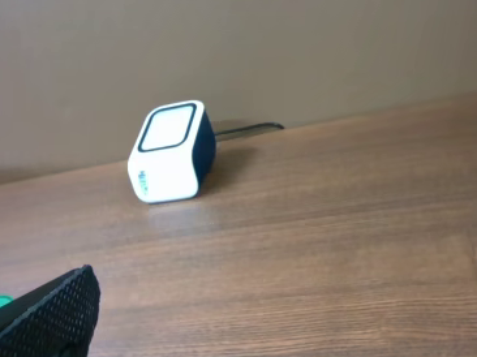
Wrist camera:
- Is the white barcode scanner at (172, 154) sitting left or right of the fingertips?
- left
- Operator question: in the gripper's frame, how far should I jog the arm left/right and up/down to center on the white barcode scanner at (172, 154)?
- left by 6.2 in, down by 6.4 in
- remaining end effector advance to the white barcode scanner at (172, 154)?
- about 15.0 in
